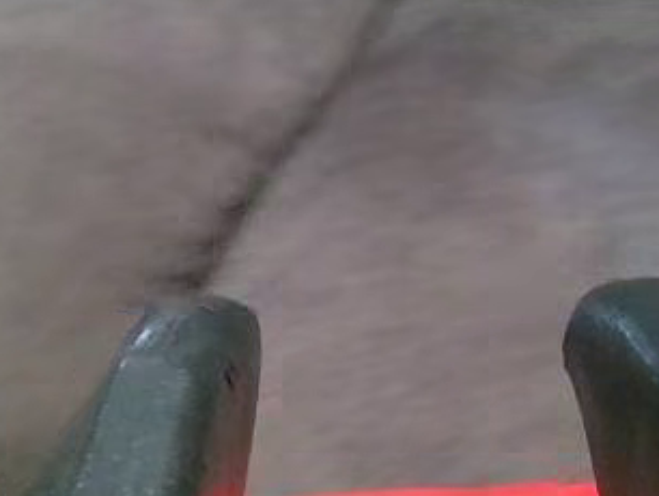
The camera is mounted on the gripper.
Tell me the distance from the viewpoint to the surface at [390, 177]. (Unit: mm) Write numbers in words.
five hundred four millimetres
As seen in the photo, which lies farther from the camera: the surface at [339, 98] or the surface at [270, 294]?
the surface at [339, 98]
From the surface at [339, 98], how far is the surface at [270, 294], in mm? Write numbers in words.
one hundred eighty-two millimetres
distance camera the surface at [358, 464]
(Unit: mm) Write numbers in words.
three hundred eighty-seven millimetres
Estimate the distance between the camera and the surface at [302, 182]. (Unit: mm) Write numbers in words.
five hundred twenty-three millimetres
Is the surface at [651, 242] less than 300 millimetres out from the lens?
no
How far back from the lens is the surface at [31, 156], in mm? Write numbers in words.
four hundred nineteen millimetres
